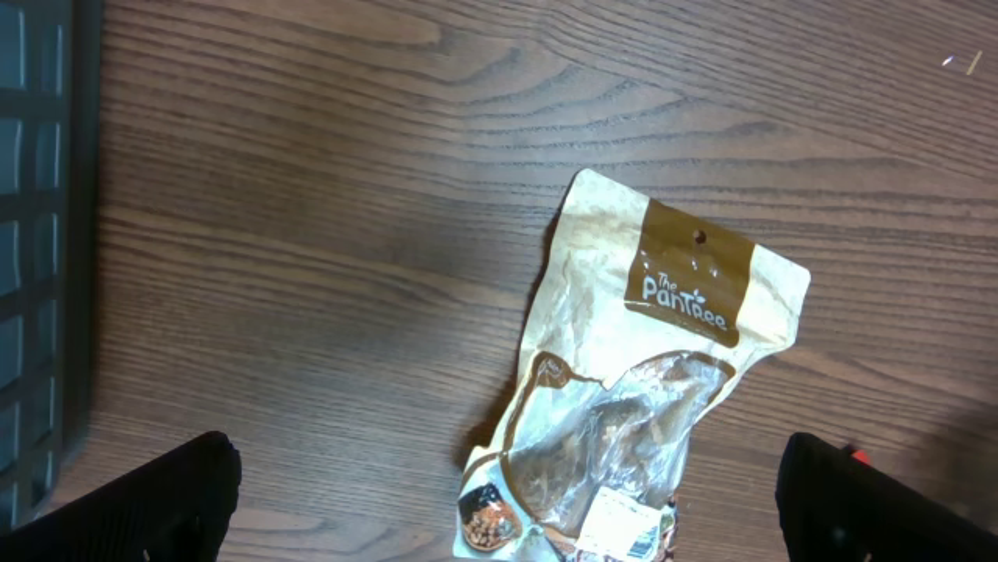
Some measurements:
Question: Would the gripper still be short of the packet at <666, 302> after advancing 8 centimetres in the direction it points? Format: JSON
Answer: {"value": true}

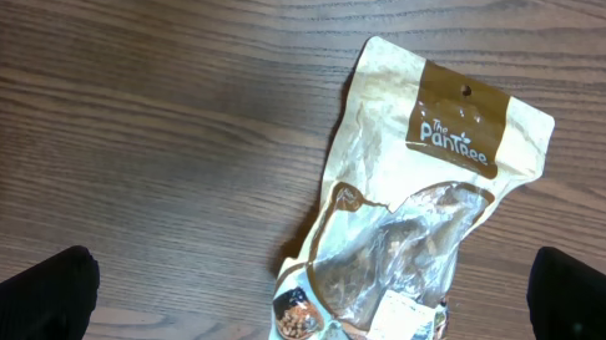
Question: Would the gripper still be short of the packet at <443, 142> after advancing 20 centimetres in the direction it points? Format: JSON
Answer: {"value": false}

